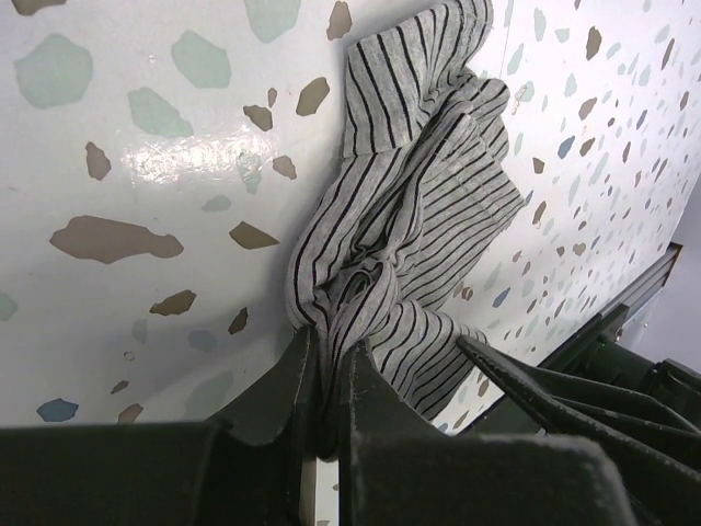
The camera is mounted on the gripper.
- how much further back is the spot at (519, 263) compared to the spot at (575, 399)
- 12.4 cm
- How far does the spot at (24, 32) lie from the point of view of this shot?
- 8.3 cm
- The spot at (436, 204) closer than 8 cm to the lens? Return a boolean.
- false
